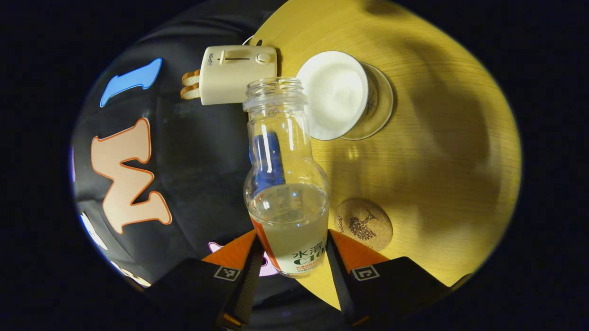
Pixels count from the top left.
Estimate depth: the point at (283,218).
Looking through the camera, the point at (283,218) is about 8.5cm away.
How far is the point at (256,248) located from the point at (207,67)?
As the crow flies, the point at (256,248) to the point at (207,67) is 30.9cm.
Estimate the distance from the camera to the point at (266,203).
The camera is separated from the point at (266,203) by 8.7cm.
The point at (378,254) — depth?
From the lens, the point at (378,254) is about 7.7cm away.
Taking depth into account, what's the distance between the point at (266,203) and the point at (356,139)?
As the crow flies, the point at (266,203) to the point at (356,139) is 11.8cm.
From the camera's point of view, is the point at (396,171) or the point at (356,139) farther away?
When the point at (356,139) and the point at (396,171) are compared by camera distance, the farther is the point at (356,139).
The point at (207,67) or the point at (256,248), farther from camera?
Of the point at (207,67) and the point at (256,248), the one with the larger depth is the point at (207,67).
